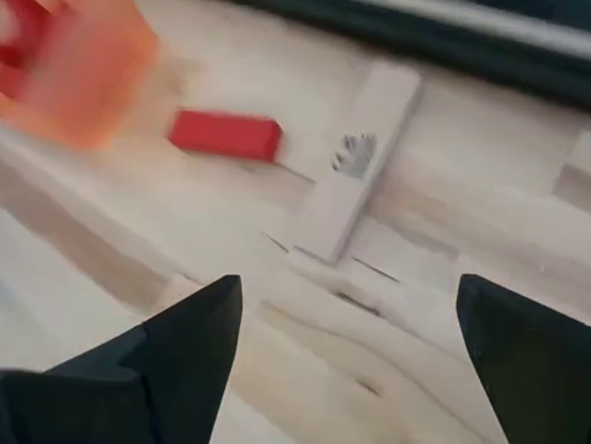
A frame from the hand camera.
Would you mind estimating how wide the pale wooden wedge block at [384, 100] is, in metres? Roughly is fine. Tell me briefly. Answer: Around 0.03 meters, I'd say.
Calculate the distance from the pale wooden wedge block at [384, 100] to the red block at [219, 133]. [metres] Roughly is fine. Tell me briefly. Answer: Approximately 0.11 meters.
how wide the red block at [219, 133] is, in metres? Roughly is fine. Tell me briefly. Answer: Around 0.03 meters across.
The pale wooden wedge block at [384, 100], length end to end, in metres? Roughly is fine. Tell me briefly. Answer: My estimate is 0.13 meters.
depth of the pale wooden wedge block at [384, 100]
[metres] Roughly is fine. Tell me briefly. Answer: Approximately 0.24 meters.
